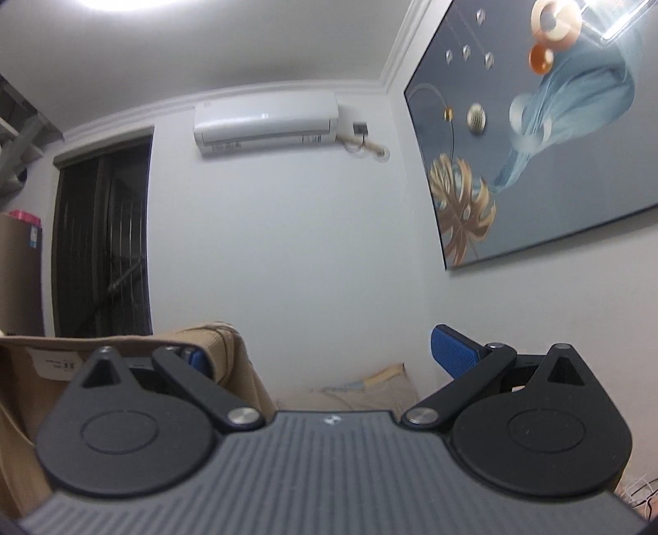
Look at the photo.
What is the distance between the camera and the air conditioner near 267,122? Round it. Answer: Roughly 154 centimeters from the viewpoint.
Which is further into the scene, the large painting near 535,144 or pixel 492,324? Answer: Looks like pixel 492,324.
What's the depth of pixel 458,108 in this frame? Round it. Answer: 109 centimeters from the camera.
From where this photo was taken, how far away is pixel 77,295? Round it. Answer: It's 148 centimeters away.
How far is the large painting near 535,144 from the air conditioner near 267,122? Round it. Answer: Around 132 centimeters.
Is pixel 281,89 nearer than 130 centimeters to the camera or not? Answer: No
